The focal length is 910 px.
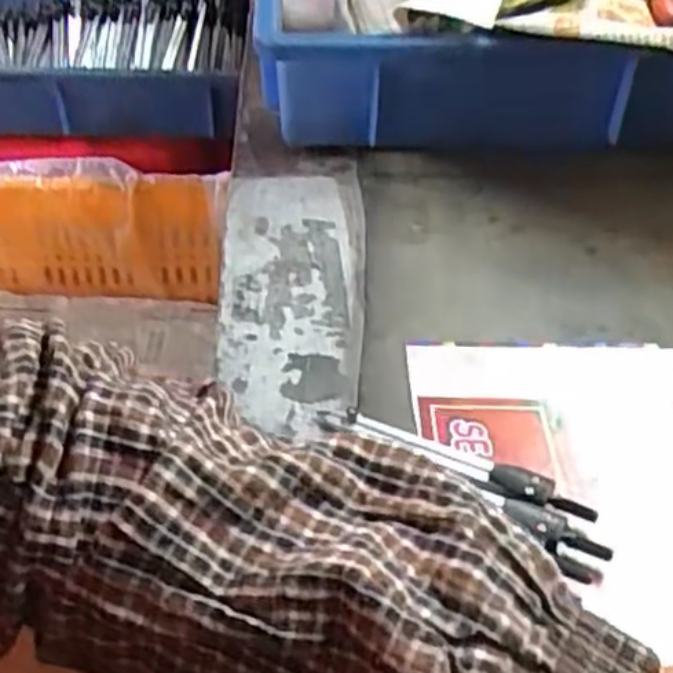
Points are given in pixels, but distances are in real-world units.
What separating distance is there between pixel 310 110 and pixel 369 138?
0.139 feet

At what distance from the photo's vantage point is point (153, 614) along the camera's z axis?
0.242 metres

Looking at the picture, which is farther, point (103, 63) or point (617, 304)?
point (103, 63)

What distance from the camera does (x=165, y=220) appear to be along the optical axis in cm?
77.3

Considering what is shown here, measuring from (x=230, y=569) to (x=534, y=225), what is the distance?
12.63 inches

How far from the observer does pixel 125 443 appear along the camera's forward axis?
0.259 meters

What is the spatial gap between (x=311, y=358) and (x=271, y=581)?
0.192m

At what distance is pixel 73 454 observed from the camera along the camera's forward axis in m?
0.254

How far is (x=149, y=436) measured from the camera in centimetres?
25.9

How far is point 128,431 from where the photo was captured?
0.852 feet

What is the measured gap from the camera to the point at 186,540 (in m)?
0.244

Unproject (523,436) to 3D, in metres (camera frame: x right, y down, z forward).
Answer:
(0.078, 0.042, 0.384)

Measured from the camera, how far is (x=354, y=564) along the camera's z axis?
0.233 m

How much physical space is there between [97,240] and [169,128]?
6.83 inches

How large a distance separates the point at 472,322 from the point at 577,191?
13.7 centimetres

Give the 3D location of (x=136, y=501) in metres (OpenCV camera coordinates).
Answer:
(-0.053, 0.044, 0.242)

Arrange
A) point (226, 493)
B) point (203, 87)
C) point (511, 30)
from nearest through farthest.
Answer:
point (226, 493) → point (511, 30) → point (203, 87)

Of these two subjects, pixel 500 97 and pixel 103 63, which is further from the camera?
pixel 103 63

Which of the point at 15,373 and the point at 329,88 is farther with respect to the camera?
the point at 329,88

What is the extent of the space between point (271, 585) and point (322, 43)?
0.362m

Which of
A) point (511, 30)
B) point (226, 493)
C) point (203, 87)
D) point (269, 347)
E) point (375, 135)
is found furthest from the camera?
point (203, 87)

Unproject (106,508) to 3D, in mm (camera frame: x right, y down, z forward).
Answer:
(-65, 49, 256)

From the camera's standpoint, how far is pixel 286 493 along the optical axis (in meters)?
0.259
